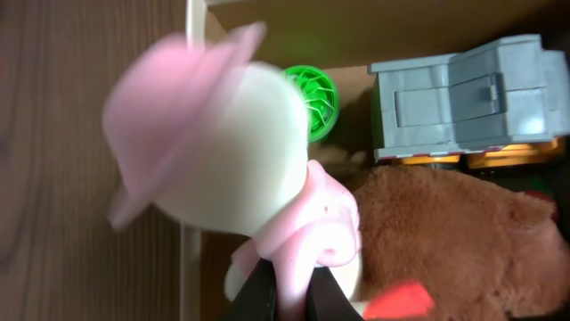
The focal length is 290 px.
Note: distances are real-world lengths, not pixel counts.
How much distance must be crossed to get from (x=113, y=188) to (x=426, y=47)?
25.8 centimetres

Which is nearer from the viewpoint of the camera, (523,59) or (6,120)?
(523,59)

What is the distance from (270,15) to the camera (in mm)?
141

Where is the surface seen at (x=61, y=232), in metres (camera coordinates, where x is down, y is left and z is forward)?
(0.061, 0.196, 0.248)

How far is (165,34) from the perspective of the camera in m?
0.246

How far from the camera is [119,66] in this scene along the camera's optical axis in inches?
9.96

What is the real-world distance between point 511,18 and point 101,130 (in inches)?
11.73

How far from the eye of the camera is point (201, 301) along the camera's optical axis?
0.115 m

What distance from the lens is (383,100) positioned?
14.0cm

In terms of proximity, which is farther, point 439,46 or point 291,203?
point 439,46

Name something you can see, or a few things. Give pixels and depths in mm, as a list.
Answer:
- box wall [190,267]: 114 mm

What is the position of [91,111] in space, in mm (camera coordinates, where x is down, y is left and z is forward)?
(-45, 174, 255)

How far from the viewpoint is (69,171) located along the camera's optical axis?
0.829 ft

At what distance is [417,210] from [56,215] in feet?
0.950

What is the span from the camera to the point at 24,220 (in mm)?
258

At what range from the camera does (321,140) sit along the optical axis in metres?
0.207

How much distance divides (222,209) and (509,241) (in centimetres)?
12.0

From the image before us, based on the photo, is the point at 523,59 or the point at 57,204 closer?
the point at 523,59
